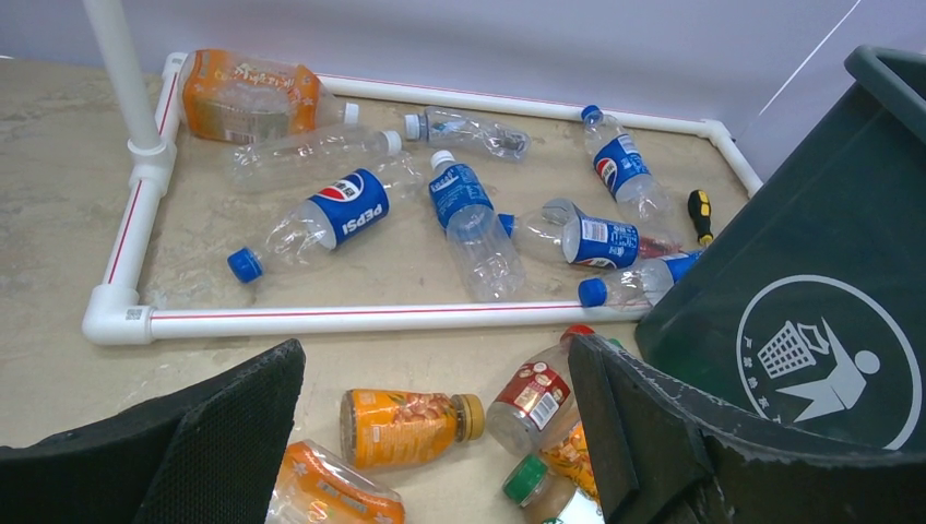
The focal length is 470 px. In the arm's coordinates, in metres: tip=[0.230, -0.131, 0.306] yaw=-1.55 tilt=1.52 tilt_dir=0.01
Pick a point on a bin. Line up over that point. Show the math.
Bin: at (830, 273)
Where the gripper would land: (376, 505)
Error right in the picture: about 0.280 m
Error up in the picture: about 0.125 m
Picture right, in the arm's axes = (cos(yaw), sin(yaw)) = (cos(-1.55), sin(-1.55)) = (0.021, -1.000)
Picture up, in the arm's axes = (-sin(yaw), cos(yaw)) = (1.000, 0.021)
Move = error right * picture right + error up * picture up = 0.280 * (0.021, -1.000) + 0.125 * (1.000, 0.021) = (0.131, -0.277) m
New position = tip + move = (0.230, -0.131) + (0.131, -0.277) = (0.361, -0.408) m
Length of the move = sqrt(0.131^2 + (-0.277)^2) = 0.306 m
Lined up before the move (within 0.02 m)? 0.306 >= 0.02, so no
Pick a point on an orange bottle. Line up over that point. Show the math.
Orange bottle: at (404, 426)
Where the gripper would land: (376, 505)
Error right in the picture: about 0.015 m
Error up in the picture: about 0.059 m
Picture right, in the arm's axes = (cos(yaw), sin(yaw)) = (cos(-1.55), sin(-1.55)) = (0.021, -1.000)
Picture up, in the arm's axes = (-sin(yaw), cos(yaw)) = (1.000, 0.021)
Move = error right * picture right + error up * picture up = 0.015 * (0.021, -1.000) + 0.059 * (1.000, 0.021) = (0.059, -0.014) m
New position = tip + move = (0.230, -0.131) + (0.059, -0.014) = (0.289, -0.145) m
Length of the move = sqrt(0.059^2 + (-0.014)^2) = 0.061 m
Lined up before the move (within 0.02 m)? 0.061 >= 0.02, so no
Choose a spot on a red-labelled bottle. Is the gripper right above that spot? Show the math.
Red-labelled bottle: at (532, 399)
Where the gripper would land: (376, 505)
Error right in the picture: about 0.127 m
Error up in the picture: about 0.096 m
Picture right, in the arm's axes = (cos(yaw), sin(yaw)) = (cos(-1.55), sin(-1.55)) = (0.021, -1.000)
Picture up, in the arm's axes = (-sin(yaw), cos(yaw)) = (1.000, 0.021)
Move = error right * picture right + error up * picture up = 0.127 * (0.021, -1.000) + 0.096 * (1.000, 0.021) = (0.099, -0.125) m
New position = tip + move = (0.230, -0.131) + (0.099, -0.125) = (0.329, -0.256) m
Length of the move = sqrt(0.099^2 + (-0.125)^2) = 0.159 m
Lined up (within 0.02 m)? 0.159 >= 0.02, so no
